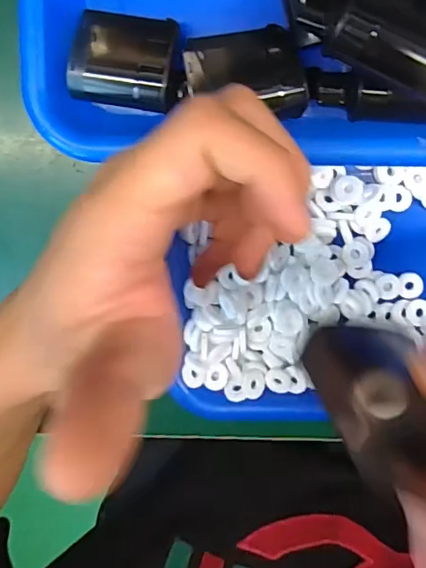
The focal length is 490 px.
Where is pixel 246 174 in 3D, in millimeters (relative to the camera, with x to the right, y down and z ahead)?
(9, -29, 125)

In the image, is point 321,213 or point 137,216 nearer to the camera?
point 137,216

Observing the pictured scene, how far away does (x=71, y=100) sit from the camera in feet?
0.665

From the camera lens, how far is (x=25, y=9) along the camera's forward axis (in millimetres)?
182

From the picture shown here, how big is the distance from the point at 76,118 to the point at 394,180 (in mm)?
152

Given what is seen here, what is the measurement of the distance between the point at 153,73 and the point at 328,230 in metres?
0.113

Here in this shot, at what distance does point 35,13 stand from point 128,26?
3.6 centimetres

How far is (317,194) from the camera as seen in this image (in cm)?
24.0

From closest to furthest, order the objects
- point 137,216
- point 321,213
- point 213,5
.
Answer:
point 137,216 → point 213,5 → point 321,213

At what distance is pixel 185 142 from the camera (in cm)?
12.2

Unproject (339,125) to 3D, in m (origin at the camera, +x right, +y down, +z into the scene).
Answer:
(0.051, -0.065, 0.189)

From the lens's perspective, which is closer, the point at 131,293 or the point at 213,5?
the point at 131,293

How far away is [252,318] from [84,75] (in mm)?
141

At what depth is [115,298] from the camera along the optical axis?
0.459ft

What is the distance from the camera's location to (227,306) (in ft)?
0.842

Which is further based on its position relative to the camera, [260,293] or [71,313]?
[260,293]

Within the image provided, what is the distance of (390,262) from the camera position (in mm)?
250

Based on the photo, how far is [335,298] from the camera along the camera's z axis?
0.252m

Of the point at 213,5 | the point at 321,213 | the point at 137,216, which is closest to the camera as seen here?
the point at 137,216

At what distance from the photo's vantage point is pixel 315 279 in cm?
24.4

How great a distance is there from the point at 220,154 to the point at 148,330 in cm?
5.3

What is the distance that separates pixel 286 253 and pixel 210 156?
0.134 meters

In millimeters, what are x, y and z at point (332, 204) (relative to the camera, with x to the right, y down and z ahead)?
(60, -41, 240)
